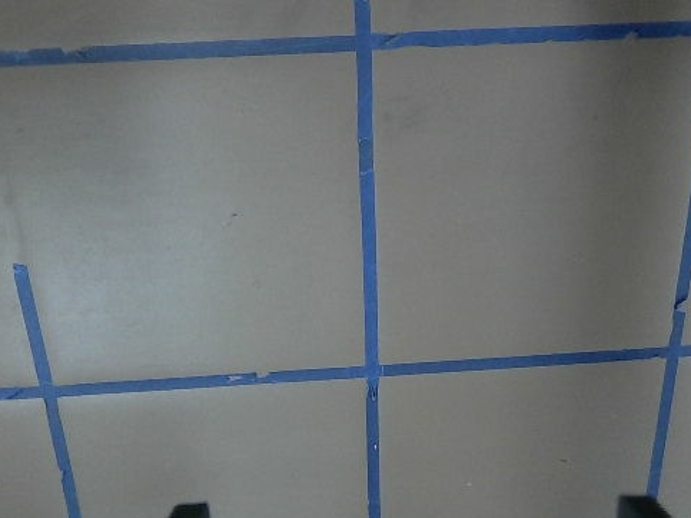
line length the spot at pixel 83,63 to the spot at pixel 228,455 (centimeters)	31
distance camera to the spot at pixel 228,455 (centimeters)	53
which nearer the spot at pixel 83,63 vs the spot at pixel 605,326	spot at pixel 83,63
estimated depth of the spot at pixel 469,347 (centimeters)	50
